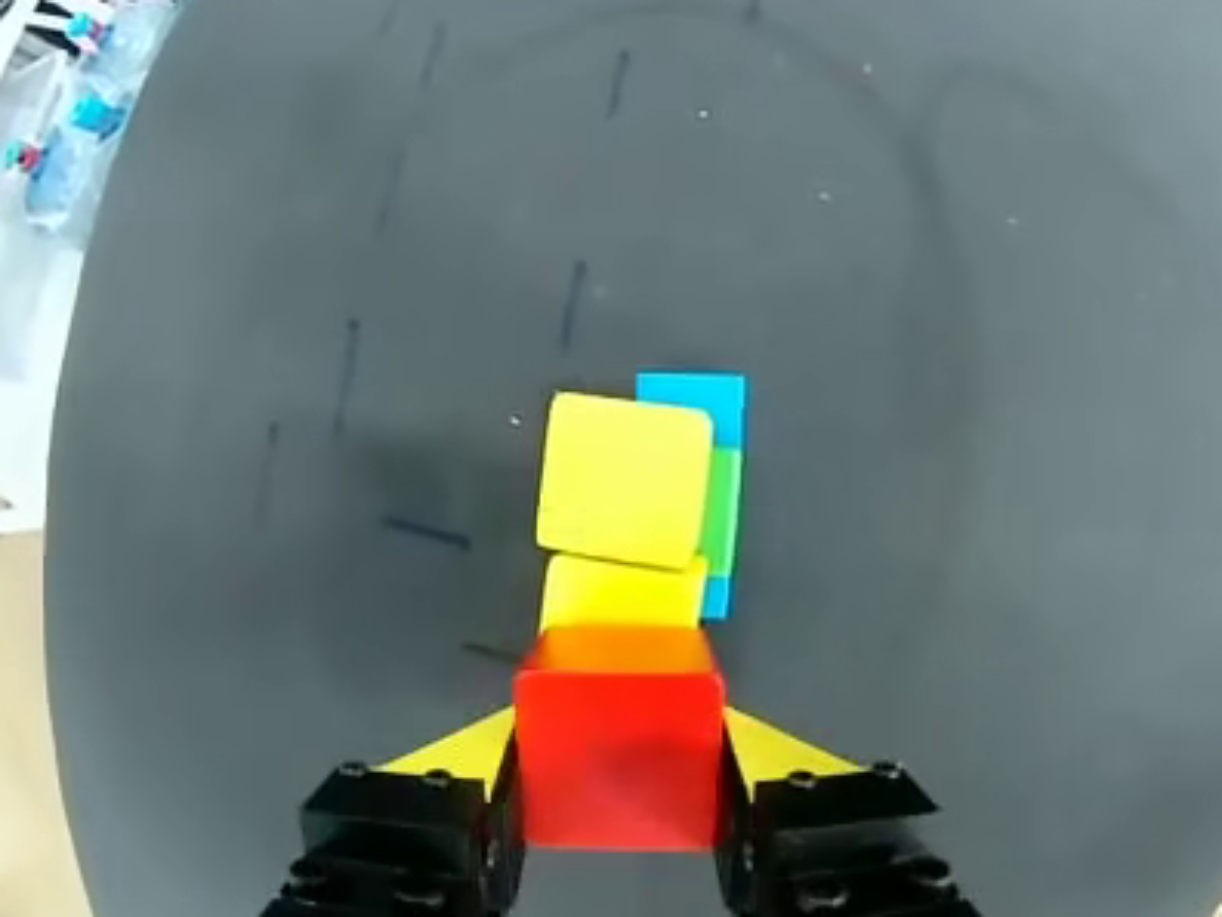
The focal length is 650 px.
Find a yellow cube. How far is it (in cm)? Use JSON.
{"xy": [624, 480], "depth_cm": 12.4}
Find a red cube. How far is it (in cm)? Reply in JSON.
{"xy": [618, 702], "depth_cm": 9.5}
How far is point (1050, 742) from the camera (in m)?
0.19
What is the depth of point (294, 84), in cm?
23.9
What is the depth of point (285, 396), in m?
0.24
